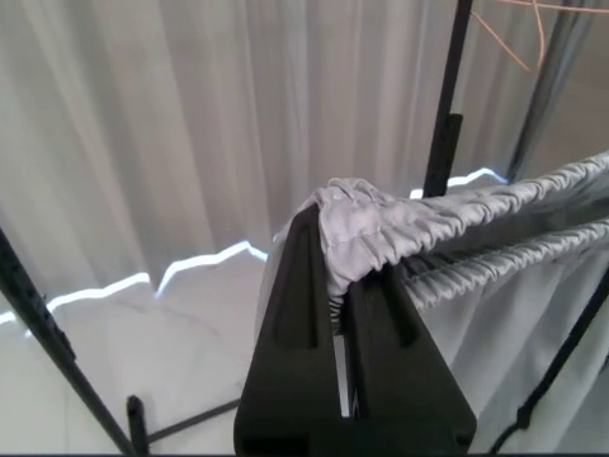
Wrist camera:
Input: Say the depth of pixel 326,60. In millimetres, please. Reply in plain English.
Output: The distance from the camera to pixel 326,60 is 1250 millimetres.
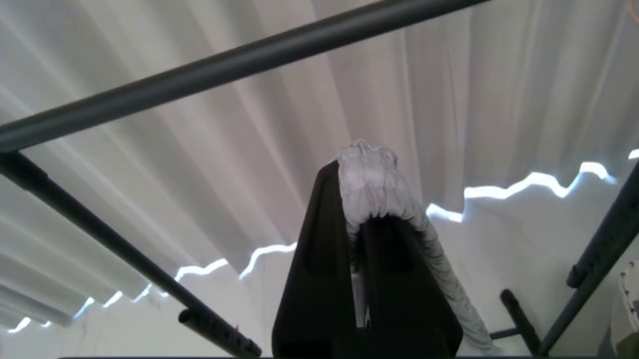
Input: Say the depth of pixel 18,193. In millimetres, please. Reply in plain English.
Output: The distance from the camera to pixel 18,193 is 1044 millimetres.
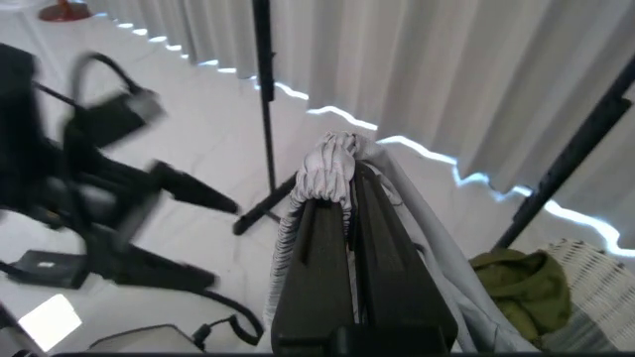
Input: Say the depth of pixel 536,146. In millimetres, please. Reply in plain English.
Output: The distance from the camera to pixel 536,146 is 1126 millimetres.
